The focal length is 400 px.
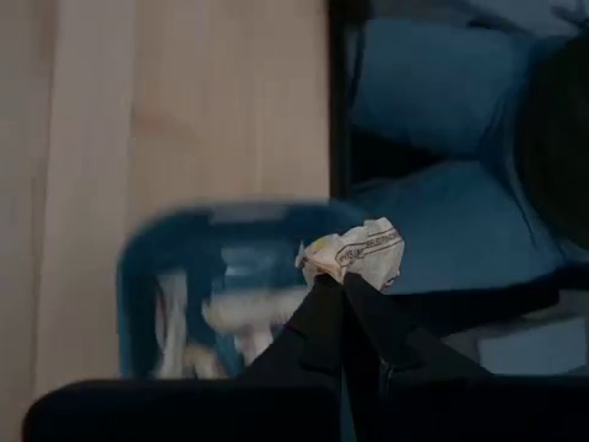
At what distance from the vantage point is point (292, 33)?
0.32 m

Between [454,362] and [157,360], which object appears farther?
[157,360]

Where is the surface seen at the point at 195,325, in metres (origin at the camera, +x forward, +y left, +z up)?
(0.261, 0.065, -0.069)

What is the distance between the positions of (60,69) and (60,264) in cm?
12.3

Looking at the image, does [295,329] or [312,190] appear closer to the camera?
[295,329]

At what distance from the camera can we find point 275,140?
1.002 feet

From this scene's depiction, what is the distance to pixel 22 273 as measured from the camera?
23.2 centimetres

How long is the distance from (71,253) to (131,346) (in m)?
0.08

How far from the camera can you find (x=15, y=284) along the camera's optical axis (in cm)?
23.0

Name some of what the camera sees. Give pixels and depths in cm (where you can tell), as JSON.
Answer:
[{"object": "tray", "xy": [146, 265]}, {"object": "crumpled pale beige wrapped sweet", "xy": [354, 251], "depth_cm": 12.1}]

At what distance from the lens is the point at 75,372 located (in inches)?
9.37

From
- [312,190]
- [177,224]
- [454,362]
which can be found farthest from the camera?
[312,190]

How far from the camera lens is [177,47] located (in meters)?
0.28

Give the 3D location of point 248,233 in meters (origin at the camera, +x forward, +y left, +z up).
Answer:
(0.271, 0.031, -0.009)

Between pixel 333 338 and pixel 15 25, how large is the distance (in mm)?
286

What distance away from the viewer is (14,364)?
0.23 metres

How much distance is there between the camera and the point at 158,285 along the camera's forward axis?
0.24 m
